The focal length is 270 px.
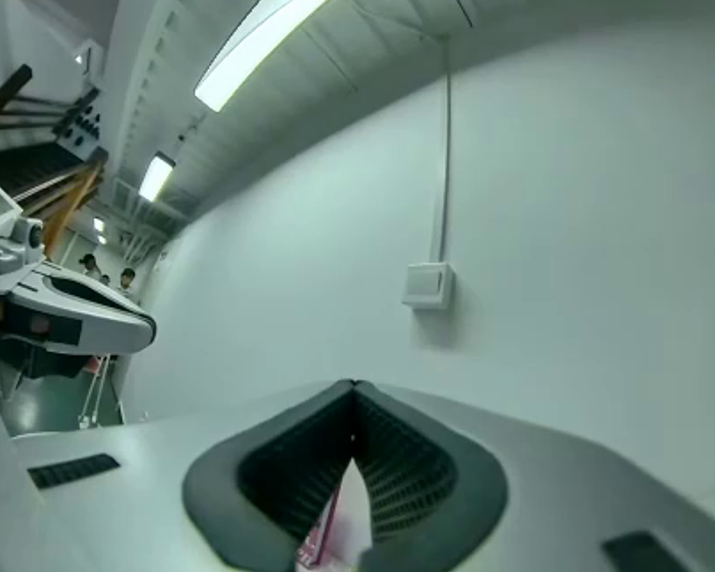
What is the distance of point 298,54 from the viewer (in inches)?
44.31

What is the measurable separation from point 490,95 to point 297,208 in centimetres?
83.0

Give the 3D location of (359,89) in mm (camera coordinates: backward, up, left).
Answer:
(-1242, 1076, -12)

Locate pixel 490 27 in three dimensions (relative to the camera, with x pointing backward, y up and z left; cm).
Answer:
(-73.9, 104.8, -56.3)

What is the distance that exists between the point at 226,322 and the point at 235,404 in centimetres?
39.9

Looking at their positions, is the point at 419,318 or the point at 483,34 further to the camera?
the point at 483,34

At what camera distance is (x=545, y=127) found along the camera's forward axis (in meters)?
0.475

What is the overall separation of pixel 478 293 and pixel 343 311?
333 millimetres

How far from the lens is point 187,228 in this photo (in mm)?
2749

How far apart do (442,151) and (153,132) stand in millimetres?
2714

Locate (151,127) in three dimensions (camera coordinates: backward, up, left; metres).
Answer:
(-1.829, 1.415, 1.912)

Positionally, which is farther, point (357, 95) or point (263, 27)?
point (357, 95)

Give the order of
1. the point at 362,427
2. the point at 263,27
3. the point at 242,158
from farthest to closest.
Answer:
the point at 242,158
the point at 263,27
the point at 362,427

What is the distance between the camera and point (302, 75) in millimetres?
1254

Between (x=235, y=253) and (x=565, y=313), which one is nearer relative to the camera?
(x=565, y=313)

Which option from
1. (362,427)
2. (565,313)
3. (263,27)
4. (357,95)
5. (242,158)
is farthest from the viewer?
(242,158)

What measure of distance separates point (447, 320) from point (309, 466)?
0.446 metres

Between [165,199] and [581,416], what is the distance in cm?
398.3

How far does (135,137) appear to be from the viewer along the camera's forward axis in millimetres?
1984

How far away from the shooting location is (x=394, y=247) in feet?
2.112

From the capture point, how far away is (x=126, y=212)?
3.251m

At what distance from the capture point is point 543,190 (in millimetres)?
441

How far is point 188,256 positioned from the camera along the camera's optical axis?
2124mm
